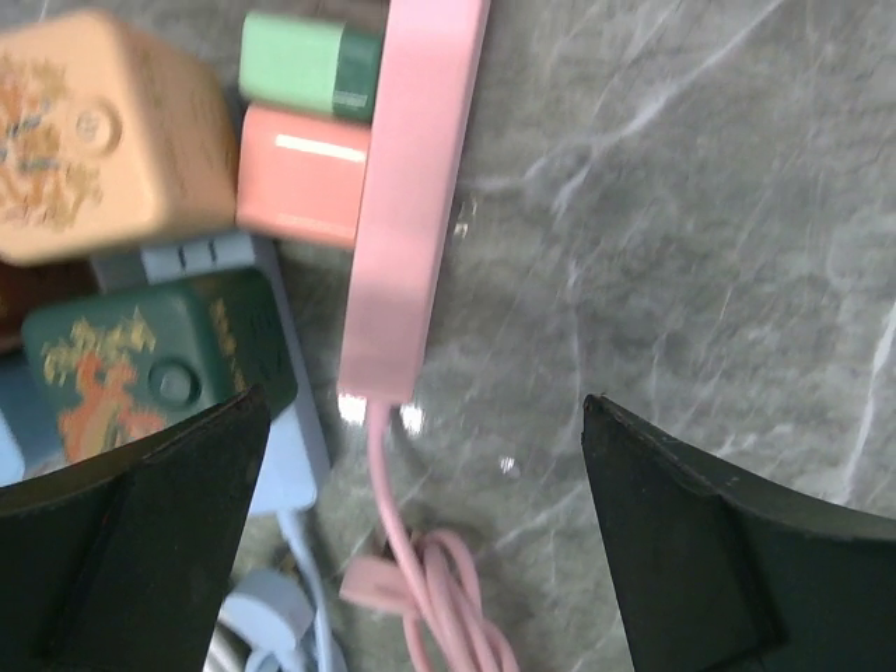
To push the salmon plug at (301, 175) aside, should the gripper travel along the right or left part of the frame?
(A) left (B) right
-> A
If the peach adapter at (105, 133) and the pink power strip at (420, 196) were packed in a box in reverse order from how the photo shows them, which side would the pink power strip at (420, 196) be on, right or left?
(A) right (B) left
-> B
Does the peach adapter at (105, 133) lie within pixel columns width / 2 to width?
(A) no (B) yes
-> A
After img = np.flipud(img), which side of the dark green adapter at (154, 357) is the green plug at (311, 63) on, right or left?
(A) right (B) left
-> A
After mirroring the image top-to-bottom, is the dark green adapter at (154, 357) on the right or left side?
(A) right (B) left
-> B
